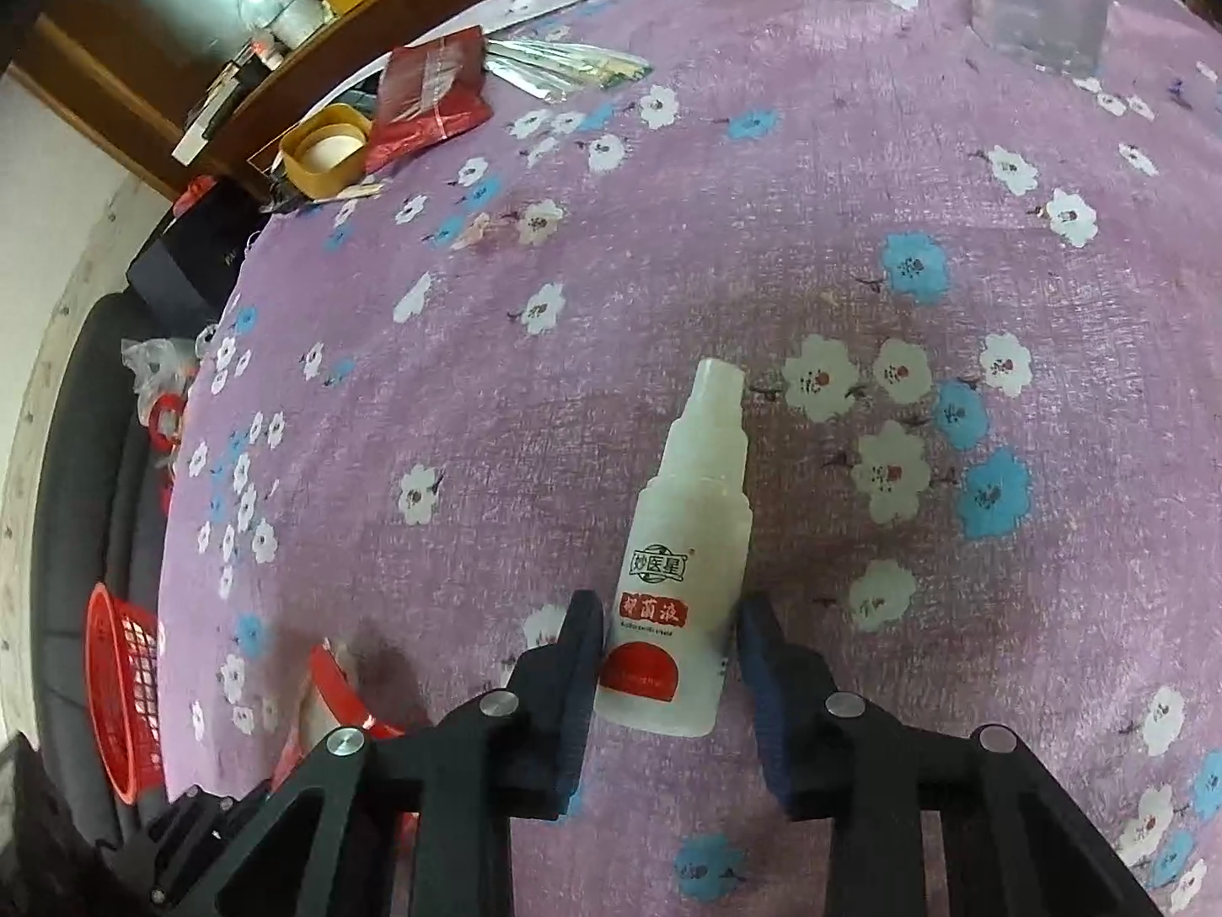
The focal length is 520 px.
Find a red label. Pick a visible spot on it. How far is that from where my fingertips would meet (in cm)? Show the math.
Where the fingertips would meet: pixel (670, 613), depth ~ 12.9 cm
Red label: pixel (655, 609), depth ~ 10.5 cm
Forward = object depth - fingertip depth = 10.5 - 12.9 = -2.4 cm
Right of the fingertips ~ -0.3 cm
Down from the fingertips ~ -0.8 cm
Straight-line distance = sqrt(forward**2 + right**2 + down**2) = sqrt((-2.4)**2 + (-0.3)**2 + (-0.8)**2) = 2.5 cm
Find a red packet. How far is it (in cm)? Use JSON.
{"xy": [336, 689], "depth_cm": 13.4}
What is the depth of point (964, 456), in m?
0.12
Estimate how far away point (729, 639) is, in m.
0.11
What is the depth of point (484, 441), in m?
0.17
